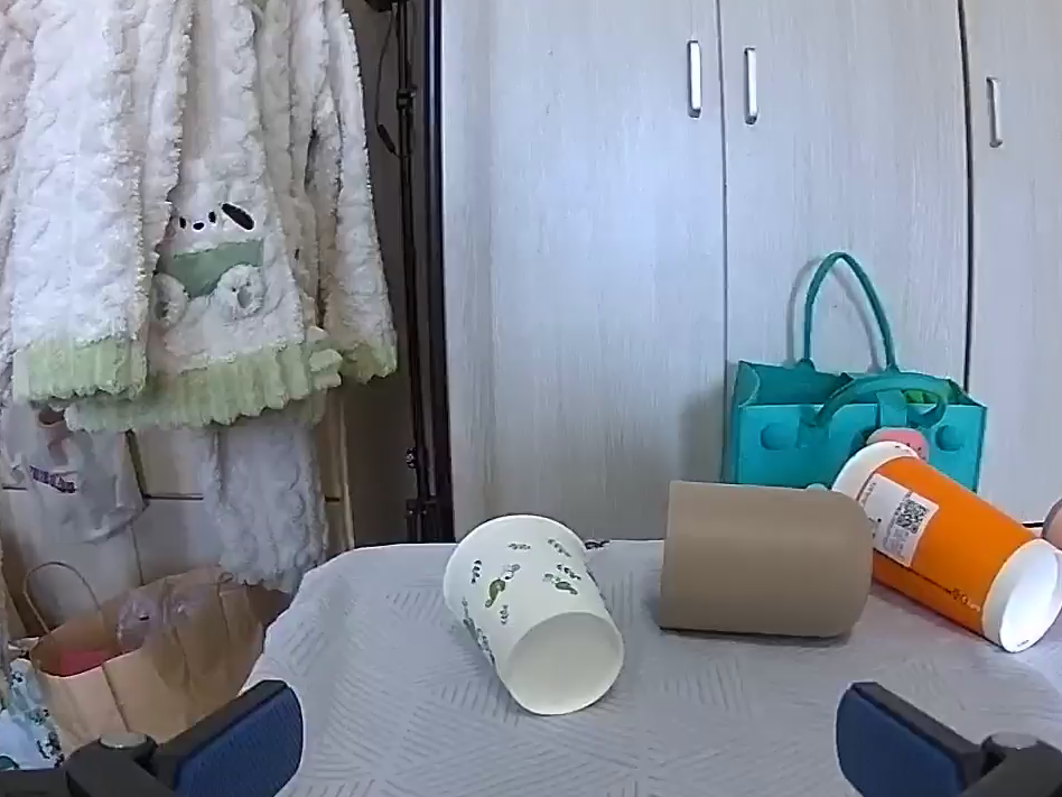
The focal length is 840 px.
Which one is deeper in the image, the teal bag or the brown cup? teal bag
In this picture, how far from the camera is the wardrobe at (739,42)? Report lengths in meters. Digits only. 0.924
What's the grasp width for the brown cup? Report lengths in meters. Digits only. 0.072
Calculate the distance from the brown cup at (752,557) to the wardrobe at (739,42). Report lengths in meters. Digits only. 0.809
